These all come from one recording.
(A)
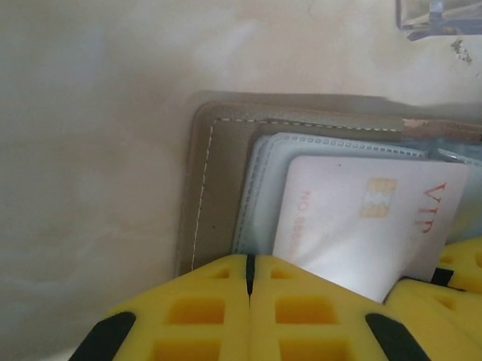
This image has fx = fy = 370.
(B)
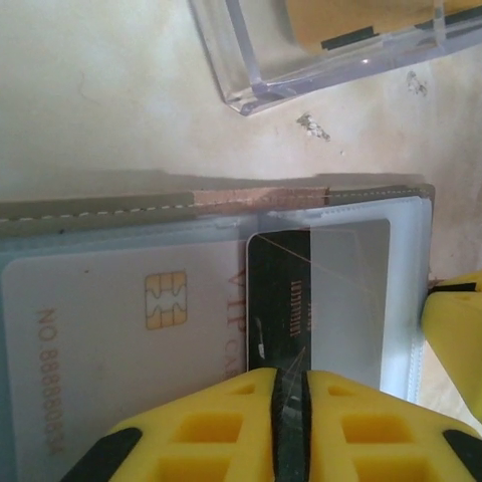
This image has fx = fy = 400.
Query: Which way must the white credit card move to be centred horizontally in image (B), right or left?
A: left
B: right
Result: B: right
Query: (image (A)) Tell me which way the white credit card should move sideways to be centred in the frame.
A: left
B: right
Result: A: left
